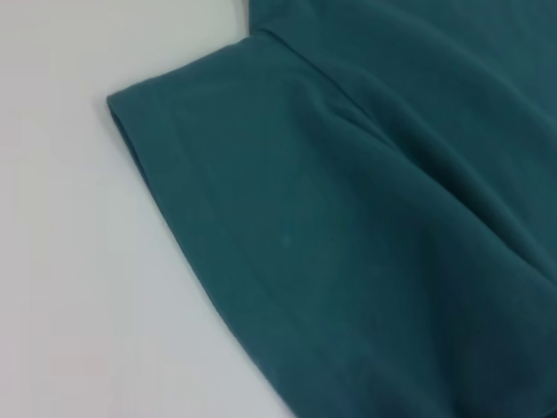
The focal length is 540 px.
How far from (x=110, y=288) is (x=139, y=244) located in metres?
0.019

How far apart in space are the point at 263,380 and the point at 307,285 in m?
0.039

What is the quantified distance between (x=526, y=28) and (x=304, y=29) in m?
0.138

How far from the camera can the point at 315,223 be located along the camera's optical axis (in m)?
0.218

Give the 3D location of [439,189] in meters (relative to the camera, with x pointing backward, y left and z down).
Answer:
(-0.228, -0.067, -0.008)

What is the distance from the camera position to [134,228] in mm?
199

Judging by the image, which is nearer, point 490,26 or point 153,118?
point 153,118

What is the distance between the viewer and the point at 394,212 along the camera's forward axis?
0.738ft

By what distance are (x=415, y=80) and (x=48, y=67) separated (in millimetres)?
167

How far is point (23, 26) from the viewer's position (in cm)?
22.6

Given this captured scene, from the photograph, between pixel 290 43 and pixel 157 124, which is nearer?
pixel 157 124

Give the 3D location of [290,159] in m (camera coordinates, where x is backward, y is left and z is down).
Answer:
(-0.229, -0.005, -0.021)

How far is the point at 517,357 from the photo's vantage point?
0.665ft

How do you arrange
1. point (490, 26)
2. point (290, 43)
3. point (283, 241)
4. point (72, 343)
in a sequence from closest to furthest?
point (72, 343), point (283, 241), point (290, 43), point (490, 26)

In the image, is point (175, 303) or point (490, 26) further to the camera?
point (490, 26)

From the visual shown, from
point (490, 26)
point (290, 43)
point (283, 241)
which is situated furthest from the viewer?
point (490, 26)

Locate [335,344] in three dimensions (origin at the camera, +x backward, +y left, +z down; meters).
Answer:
(-0.198, -0.021, 0.049)

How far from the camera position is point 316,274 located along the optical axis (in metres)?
0.209

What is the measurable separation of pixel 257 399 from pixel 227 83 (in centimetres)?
13.2

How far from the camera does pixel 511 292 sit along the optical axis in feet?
0.691

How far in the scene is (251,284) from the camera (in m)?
0.201

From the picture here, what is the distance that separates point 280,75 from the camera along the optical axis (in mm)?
247

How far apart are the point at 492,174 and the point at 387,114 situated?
56mm
